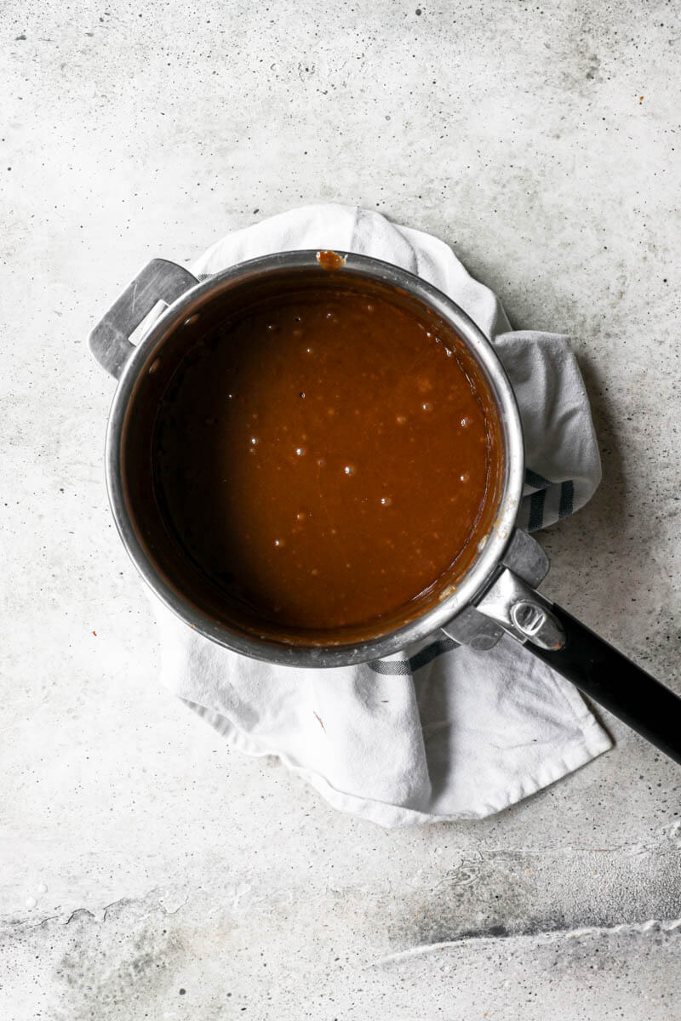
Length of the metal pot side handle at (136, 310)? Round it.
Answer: 0.06m
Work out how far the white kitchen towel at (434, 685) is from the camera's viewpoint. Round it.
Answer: 0.73m
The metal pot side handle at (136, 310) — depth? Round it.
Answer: 0.60m
